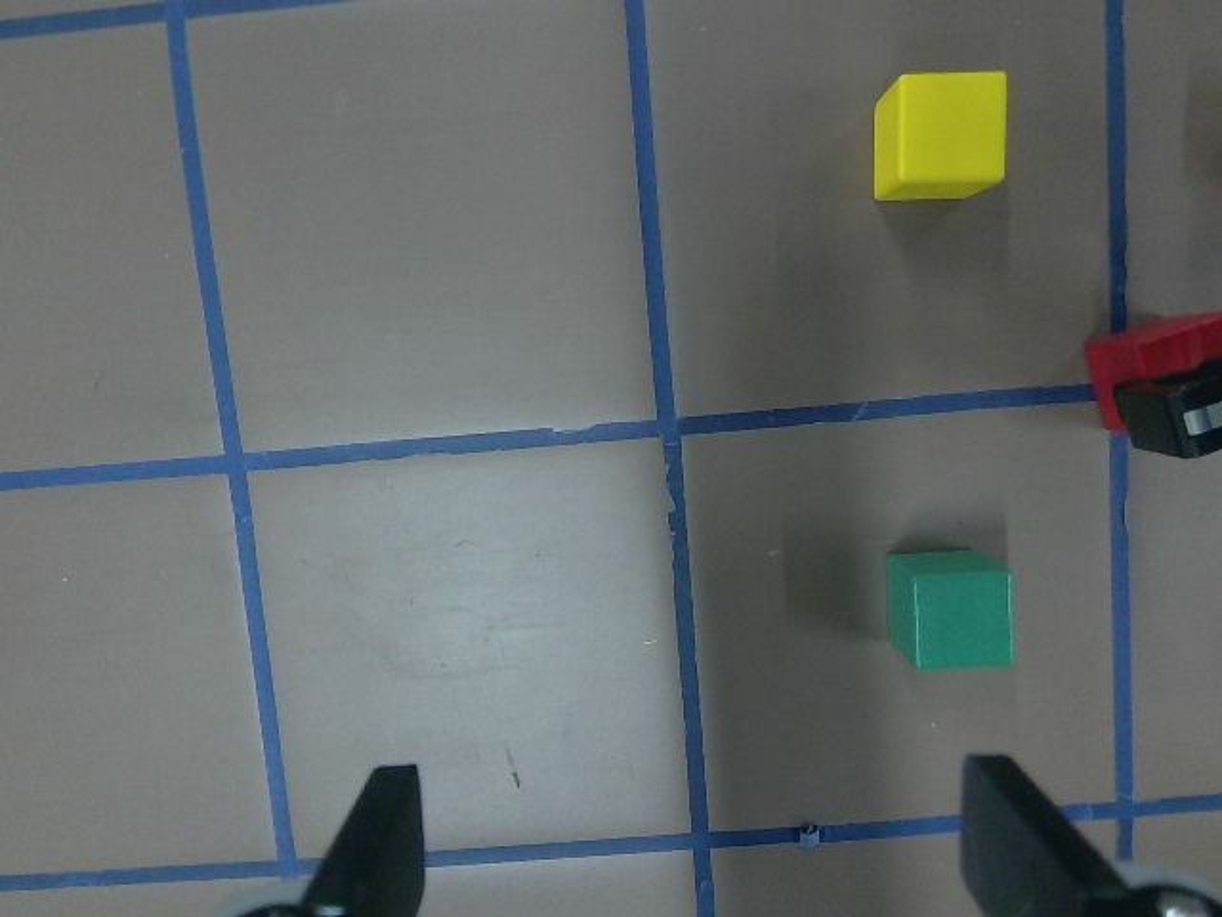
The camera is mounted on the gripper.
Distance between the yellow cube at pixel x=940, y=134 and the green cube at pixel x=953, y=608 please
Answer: 230 millimetres.
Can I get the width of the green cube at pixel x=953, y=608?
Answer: 63 millimetres.
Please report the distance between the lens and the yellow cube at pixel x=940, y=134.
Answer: 414 millimetres.
